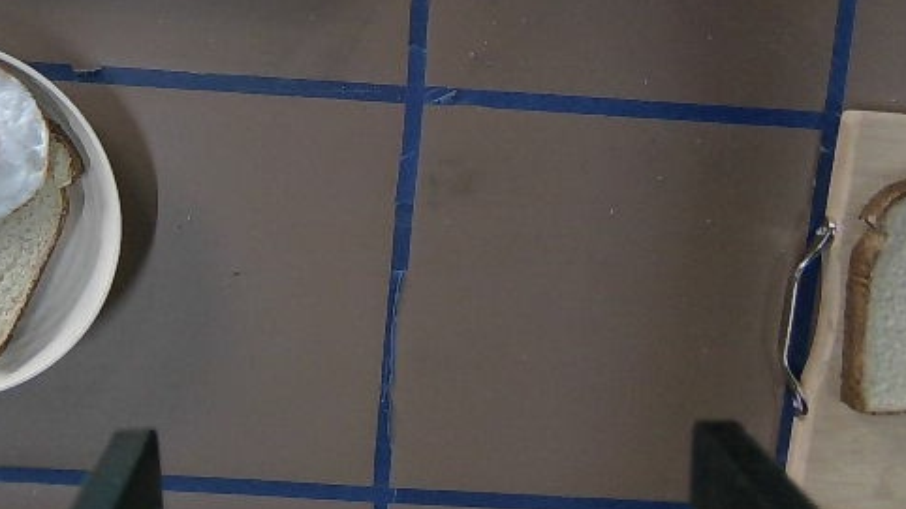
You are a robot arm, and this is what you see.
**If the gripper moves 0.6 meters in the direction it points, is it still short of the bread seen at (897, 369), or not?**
Nope.

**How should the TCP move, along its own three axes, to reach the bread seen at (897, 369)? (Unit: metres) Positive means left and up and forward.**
[-0.288, -0.110, 0.314]

